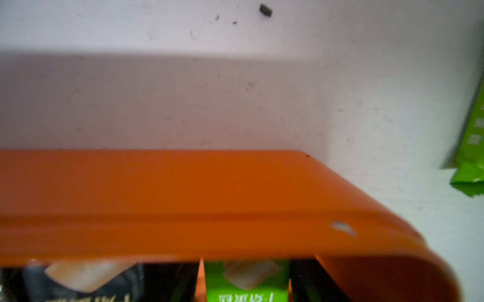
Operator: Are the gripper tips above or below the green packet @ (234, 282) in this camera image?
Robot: above
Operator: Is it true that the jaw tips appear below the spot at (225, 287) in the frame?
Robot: no
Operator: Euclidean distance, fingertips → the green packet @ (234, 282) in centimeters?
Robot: 2.5 cm
